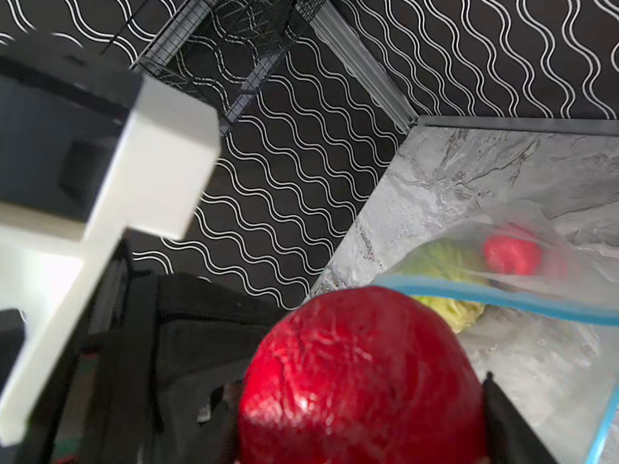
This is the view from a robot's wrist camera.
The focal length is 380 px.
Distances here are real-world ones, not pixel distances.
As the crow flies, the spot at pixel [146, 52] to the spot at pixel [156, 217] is 20 in.
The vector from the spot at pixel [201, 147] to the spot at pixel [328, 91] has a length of 25 in.
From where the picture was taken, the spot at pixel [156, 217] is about 4 in away.
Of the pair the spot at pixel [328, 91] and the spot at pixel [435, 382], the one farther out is the spot at pixel [328, 91].
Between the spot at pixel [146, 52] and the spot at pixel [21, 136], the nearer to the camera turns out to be the spot at pixel [21, 136].
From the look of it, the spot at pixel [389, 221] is 24 in from the camera.
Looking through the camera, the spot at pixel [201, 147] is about 4 in away.
